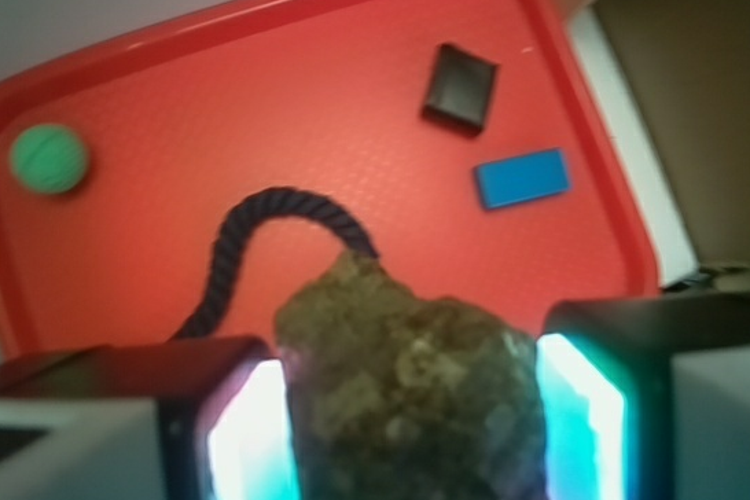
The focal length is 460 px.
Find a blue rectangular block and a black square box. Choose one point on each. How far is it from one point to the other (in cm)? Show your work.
Blue rectangular block: at (521, 179), depth ≈ 29.4 cm
Black square box: at (459, 91), depth ≈ 28.4 cm
Gap in the image plane ≈ 6.8 cm
Depth gap = 29.4 - 28.4 = 1.0 cm
Straight-line distance = √(gap in the image plane² + depth gap²) = √(6.8² + 1.0²) = 6.9 cm
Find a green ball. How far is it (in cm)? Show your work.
Location: (50, 160)
Opposite edges: (49, 125), (49, 194)
Apparent size = 194 - 125 = 69 px
Actual size ≈ 4.0 cm
Depth = focal length × actual size / apparent size = 460 × 4.0 / 69 = 26.7 cm
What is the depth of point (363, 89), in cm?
29.6
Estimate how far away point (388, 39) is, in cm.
30.2
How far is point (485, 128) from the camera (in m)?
0.288
